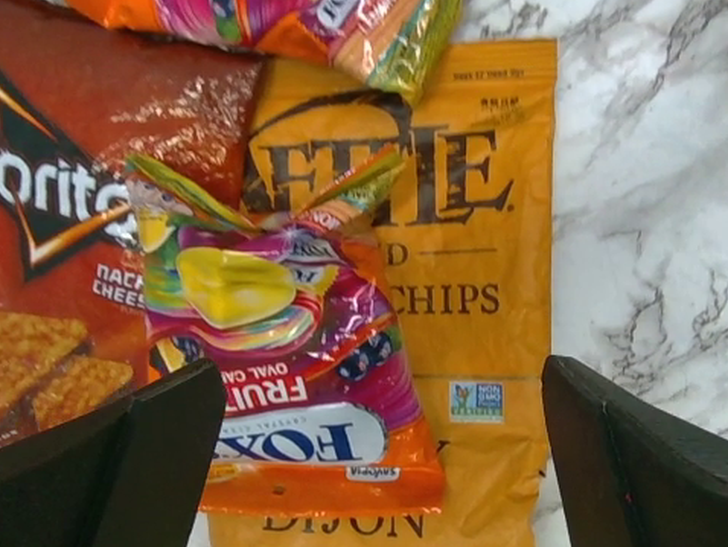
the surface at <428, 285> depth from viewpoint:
26.8 centimetres.
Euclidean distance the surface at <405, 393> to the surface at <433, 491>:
4.3 centimetres.
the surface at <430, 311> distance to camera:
26.7 centimetres.
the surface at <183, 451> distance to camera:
12.4 centimetres.
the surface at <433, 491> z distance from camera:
24.1 centimetres.
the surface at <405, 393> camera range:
23.9 centimetres.
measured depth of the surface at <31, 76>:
28.1 centimetres.
